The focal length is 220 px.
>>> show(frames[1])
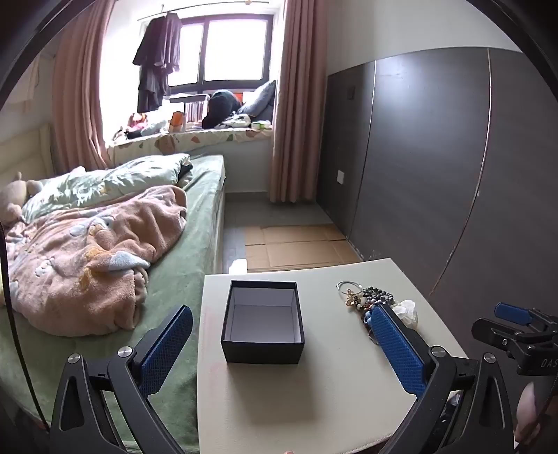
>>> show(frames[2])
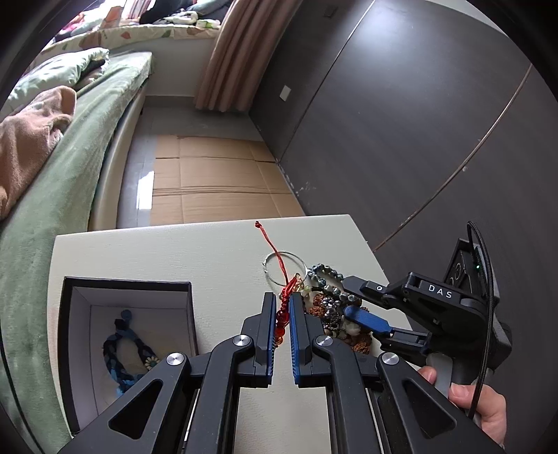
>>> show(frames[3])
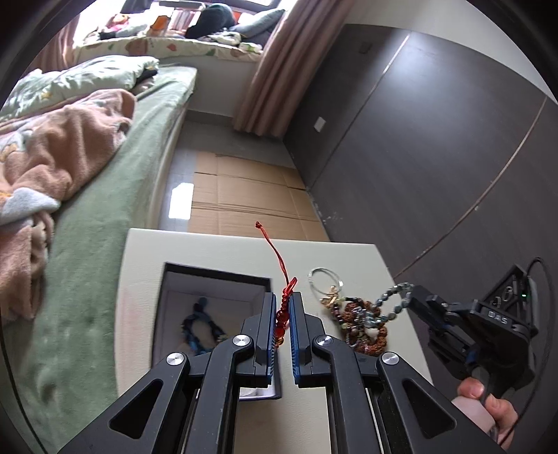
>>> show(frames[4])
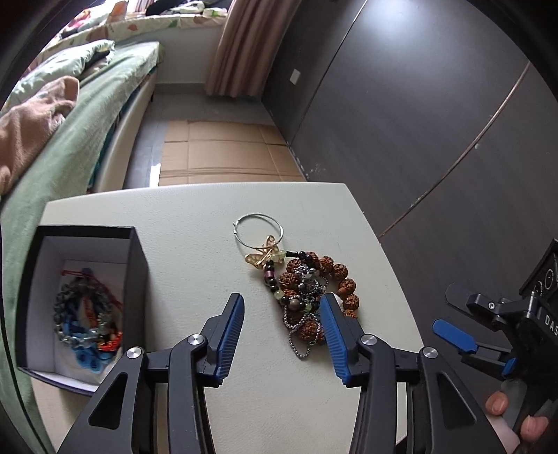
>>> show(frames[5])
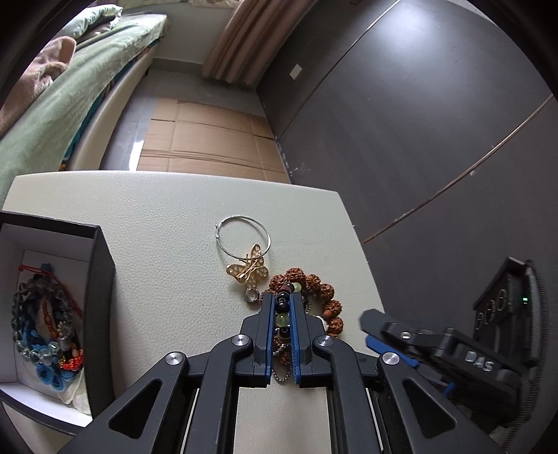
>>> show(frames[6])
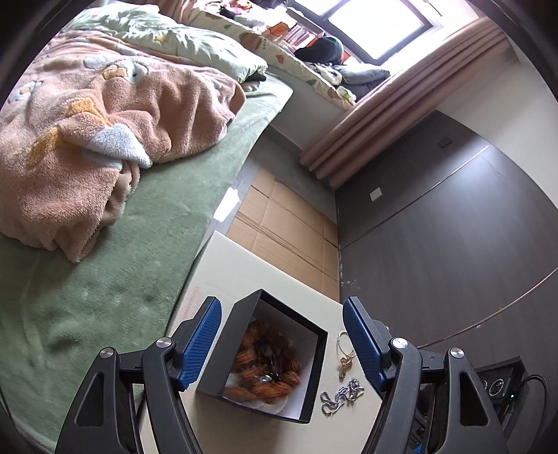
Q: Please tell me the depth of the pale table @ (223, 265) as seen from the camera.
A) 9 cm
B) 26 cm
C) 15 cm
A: B)
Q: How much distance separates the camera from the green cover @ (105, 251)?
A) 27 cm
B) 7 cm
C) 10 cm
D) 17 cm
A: D)
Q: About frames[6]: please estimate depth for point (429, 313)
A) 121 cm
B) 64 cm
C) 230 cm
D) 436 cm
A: B)
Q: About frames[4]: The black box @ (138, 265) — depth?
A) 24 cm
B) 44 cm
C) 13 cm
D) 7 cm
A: C)
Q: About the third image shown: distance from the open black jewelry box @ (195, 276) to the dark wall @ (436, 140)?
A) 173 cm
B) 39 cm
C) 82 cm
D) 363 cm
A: C)
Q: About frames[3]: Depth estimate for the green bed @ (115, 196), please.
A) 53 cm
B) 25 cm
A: B)
